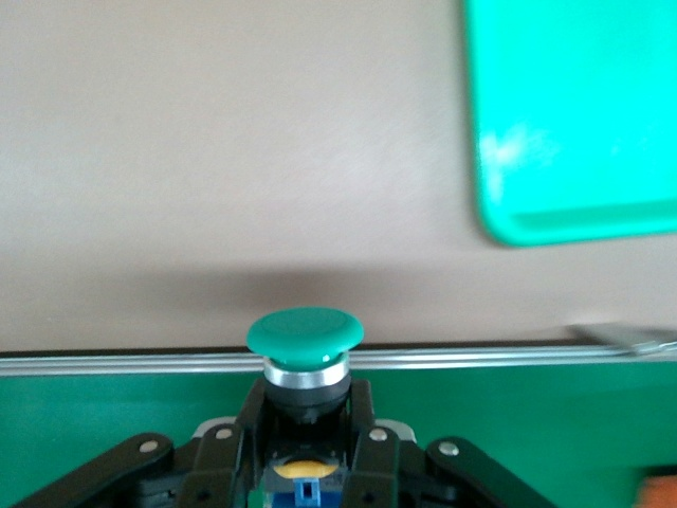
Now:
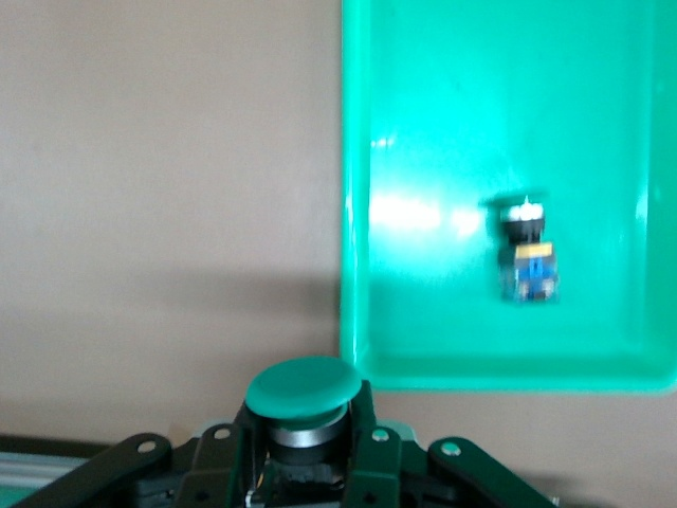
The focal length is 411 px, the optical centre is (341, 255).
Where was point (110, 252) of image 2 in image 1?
[209, 122]
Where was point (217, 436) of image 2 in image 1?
on the gripper
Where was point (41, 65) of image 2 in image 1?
out of view
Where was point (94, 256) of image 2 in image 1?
[191, 130]
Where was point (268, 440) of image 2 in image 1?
on the gripper
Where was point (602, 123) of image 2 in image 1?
out of view
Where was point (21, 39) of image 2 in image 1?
out of view
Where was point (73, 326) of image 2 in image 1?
[176, 214]
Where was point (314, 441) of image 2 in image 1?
moved
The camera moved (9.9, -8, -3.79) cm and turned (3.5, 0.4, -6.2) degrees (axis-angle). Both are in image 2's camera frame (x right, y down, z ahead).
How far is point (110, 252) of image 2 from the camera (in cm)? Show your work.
In image 1: (209, 122)
Lens distortion: small
With the camera's turn undone = (209, 122) rotated by (-3.5, -0.4, 6.2) degrees = (222, 136)
Parallax in y = 136 − 252 = -116 px
Pixels from centre = 136 − 255 = -119 px
Depth = (focal length × move down − pixels from centre × move ahead) ÷ parallax = (411 × (-8) − (-119) × (-3.79)) ÷ (-116) = (-3288 − 451.01) ÷ (-116) = -3739.01 ÷ (-116) = 32.2 cm
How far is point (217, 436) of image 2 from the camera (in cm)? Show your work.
In image 1: it moves with the camera, so can't triangulate
Depth by eye ≈ 11.6 cm
